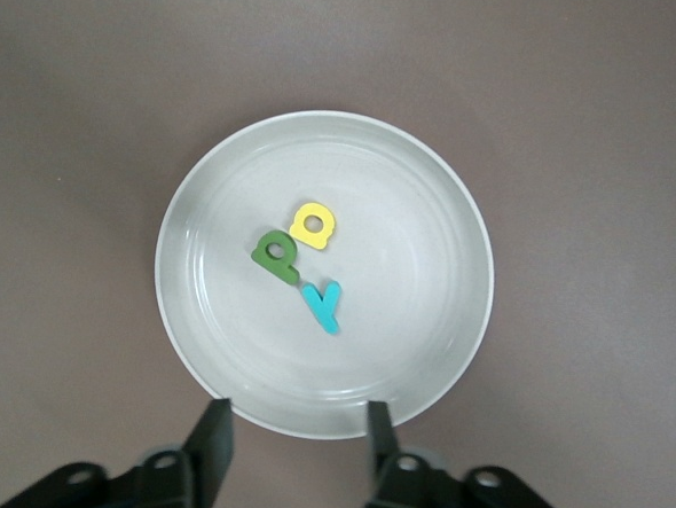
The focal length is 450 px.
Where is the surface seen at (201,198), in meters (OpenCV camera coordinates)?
(-0.081, -0.032, 0.262)

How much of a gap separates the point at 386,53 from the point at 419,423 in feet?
0.775

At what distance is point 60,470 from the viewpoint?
0.348 ft

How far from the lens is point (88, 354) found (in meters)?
0.303

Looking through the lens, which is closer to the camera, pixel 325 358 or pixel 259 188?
pixel 259 188

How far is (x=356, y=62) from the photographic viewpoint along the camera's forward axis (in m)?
0.258

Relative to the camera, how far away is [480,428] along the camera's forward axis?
29.8cm

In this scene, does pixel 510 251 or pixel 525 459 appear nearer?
pixel 510 251

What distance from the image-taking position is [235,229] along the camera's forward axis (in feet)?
0.899

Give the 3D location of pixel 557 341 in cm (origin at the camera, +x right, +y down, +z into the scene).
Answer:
(14.1, 5.6, 28.4)

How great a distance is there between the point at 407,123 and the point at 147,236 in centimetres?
17.9

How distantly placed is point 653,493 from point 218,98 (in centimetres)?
38.8

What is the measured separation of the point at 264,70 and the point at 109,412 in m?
0.257

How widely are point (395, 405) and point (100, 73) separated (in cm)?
27.4

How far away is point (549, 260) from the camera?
274 millimetres

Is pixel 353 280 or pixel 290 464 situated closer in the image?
pixel 353 280

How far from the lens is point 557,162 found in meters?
0.263

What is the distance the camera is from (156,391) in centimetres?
30.6

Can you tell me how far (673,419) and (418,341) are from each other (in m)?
0.178

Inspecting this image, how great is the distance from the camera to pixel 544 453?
0.299 meters

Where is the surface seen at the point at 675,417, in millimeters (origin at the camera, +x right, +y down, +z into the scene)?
(222, 108, 290)
